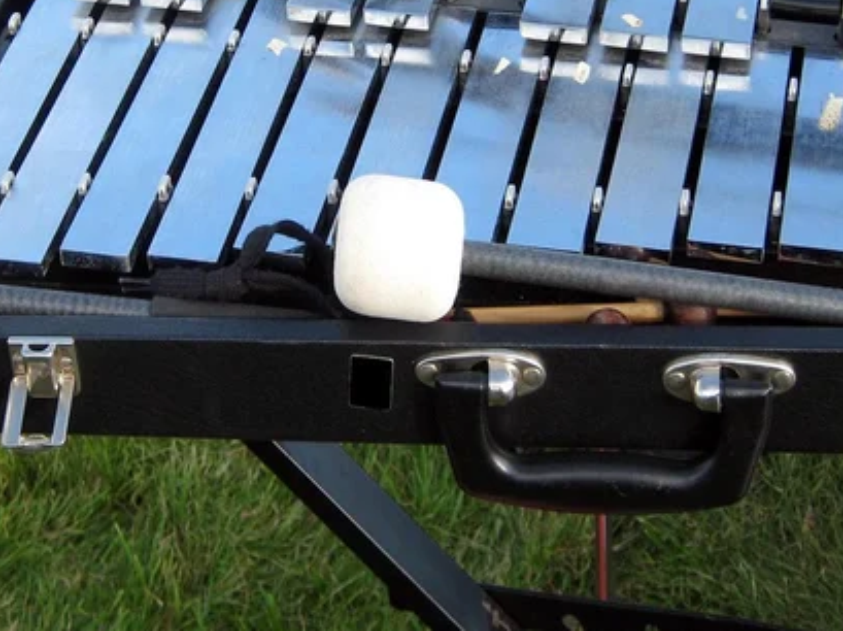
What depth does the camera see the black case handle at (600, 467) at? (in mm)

1082 millimetres

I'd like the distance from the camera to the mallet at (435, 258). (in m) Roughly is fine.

1.03 metres

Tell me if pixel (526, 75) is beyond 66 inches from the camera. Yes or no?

no

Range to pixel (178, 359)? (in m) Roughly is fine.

1.09 metres

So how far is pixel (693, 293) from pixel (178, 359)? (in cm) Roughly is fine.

21 centimetres

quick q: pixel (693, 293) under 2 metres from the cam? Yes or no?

yes

